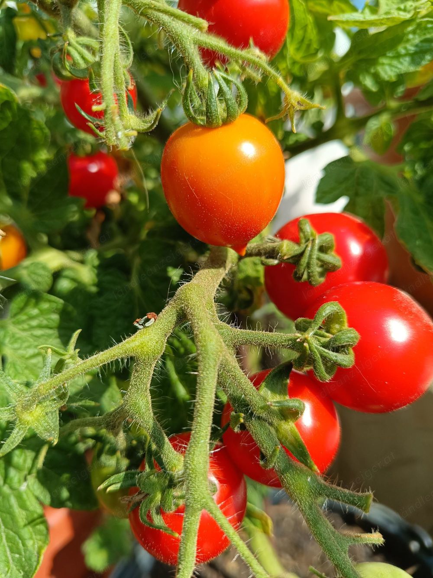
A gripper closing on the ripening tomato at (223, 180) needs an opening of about 3.0 cm.
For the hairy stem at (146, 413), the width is 0.5 cm.
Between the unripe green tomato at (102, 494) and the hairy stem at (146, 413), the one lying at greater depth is the unripe green tomato.
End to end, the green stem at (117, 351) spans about 4.1 cm.
